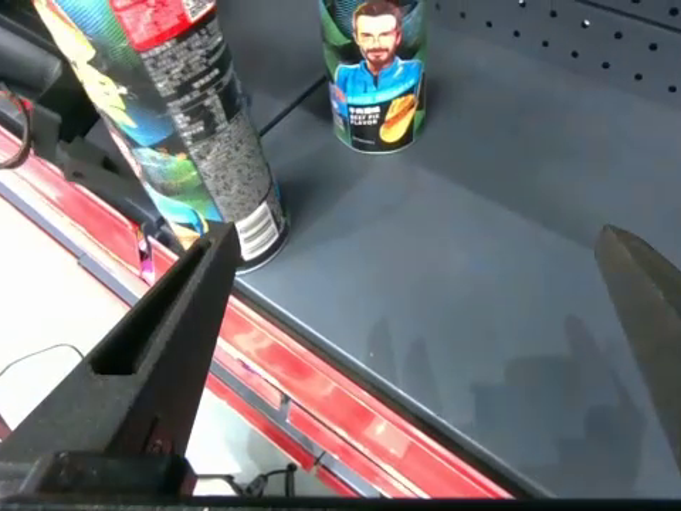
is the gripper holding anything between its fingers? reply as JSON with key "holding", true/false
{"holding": false}

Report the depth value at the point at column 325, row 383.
Approximately 24.8 cm.

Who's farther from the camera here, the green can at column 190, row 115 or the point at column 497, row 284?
The point at column 497, row 284.

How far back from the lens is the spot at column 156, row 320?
Approximately 9.3 cm.

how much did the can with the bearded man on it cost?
Can't tell from the photo.

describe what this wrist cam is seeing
Two colorful printed cans stand on a dark grey surface with red drawer-like fronts along its edge, with dark gripper fingers on either side of the view.

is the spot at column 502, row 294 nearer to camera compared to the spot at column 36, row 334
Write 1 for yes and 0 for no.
1

